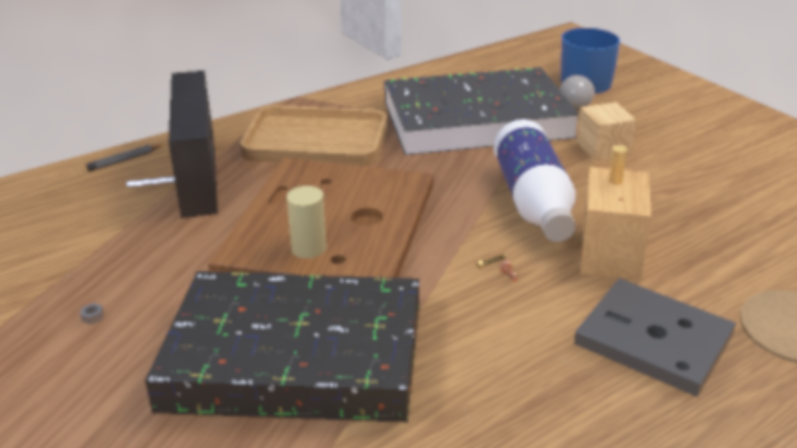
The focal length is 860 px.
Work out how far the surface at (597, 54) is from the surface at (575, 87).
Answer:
Approx. 6.7 cm.
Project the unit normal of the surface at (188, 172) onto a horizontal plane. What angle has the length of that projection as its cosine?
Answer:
Approx. 0°.
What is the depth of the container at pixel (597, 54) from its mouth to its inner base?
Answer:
Approx. 6.1 cm.
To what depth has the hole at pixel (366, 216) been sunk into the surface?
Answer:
Approx. 1.0 cm.
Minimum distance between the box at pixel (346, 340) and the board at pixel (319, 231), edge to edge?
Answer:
Approx. 1.1 cm.
